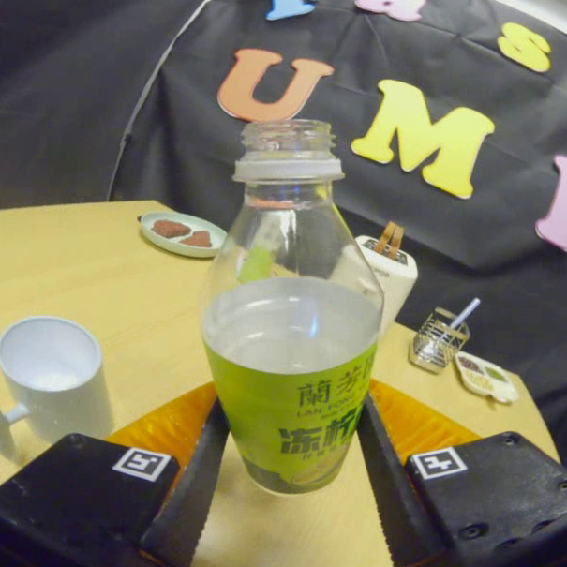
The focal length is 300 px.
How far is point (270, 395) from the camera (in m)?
0.083
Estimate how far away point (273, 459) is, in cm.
9.8
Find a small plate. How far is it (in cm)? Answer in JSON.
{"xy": [193, 221], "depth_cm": 71.5}
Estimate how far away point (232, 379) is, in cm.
8.6
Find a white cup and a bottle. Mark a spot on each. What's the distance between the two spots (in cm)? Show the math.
White cup: pixel (76, 399), depth ≈ 12.7 cm
Bottle: pixel (292, 291), depth ≈ 8.2 cm
Gap in the image plane ≈ 15.8 cm
Depth gap = 12.7 − 8.2 = 4.5 cm
Distance = √(gap in the image plane² + depth gap²) = √(15.8² + 4.5²) = 16.4 cm
